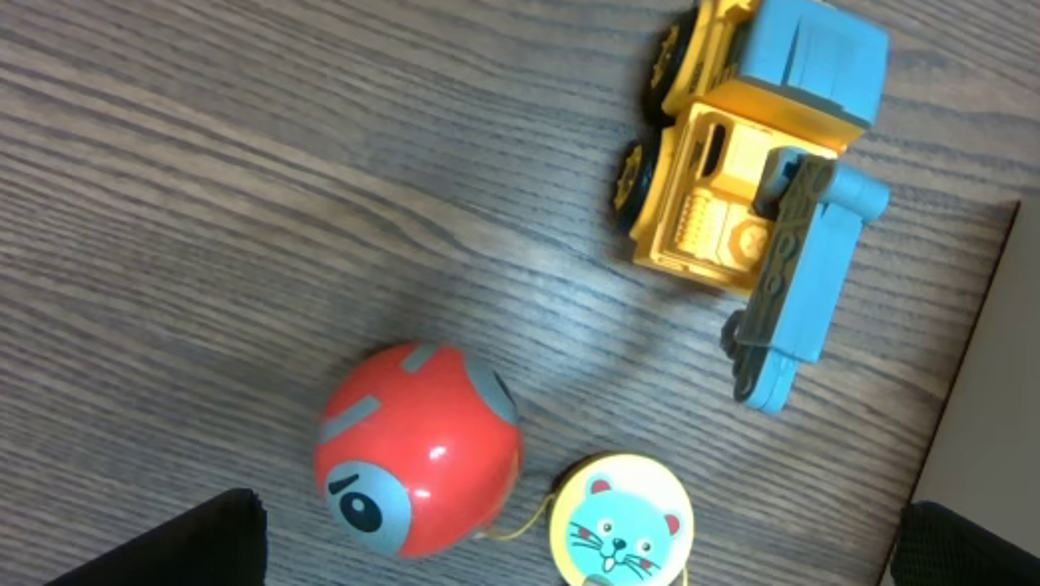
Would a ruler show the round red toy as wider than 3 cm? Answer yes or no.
yes
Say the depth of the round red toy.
That's 16.2 cm.
